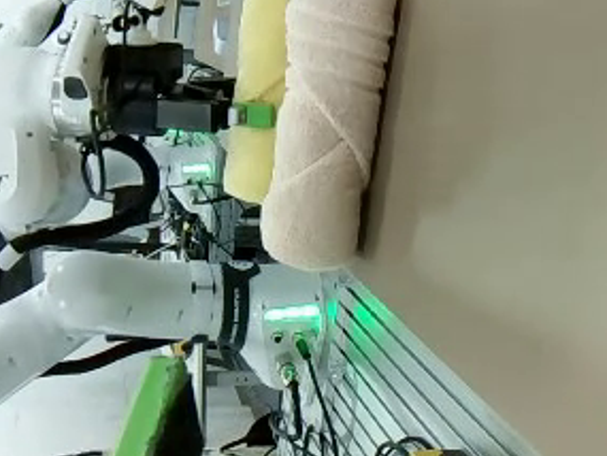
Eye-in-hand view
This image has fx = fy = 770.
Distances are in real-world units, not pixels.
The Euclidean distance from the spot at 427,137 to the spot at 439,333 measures 5 inches.
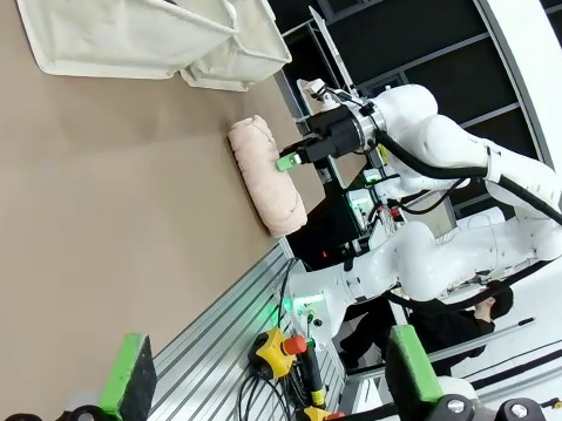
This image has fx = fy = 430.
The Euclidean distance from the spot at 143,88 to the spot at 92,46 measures 6 inches.
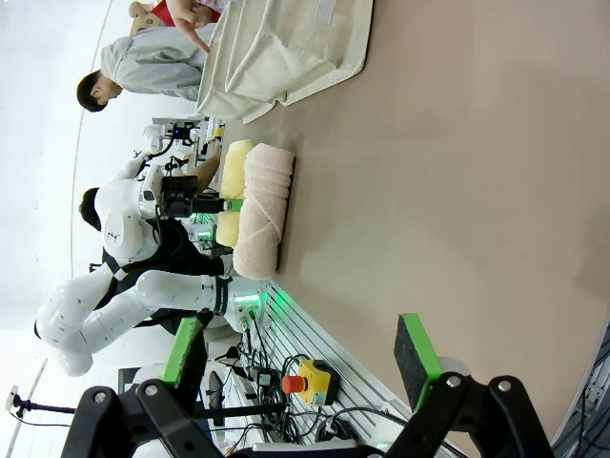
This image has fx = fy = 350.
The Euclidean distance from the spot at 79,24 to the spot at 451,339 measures 256 inches.
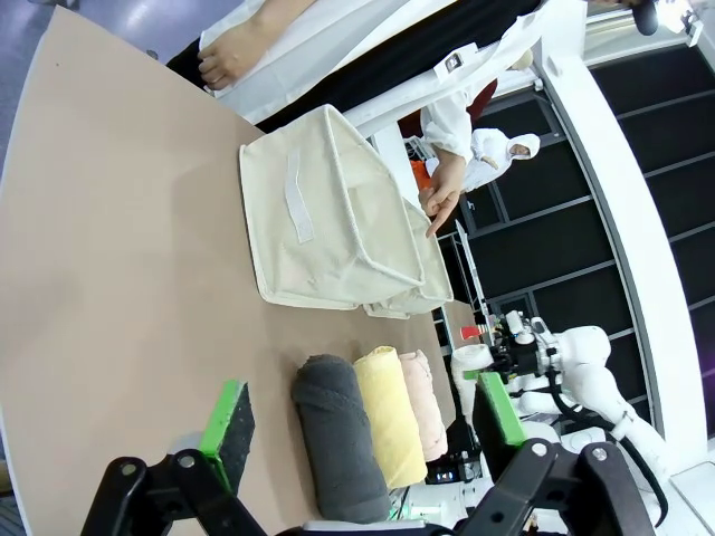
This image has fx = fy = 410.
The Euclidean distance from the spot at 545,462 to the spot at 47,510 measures 11 inches.
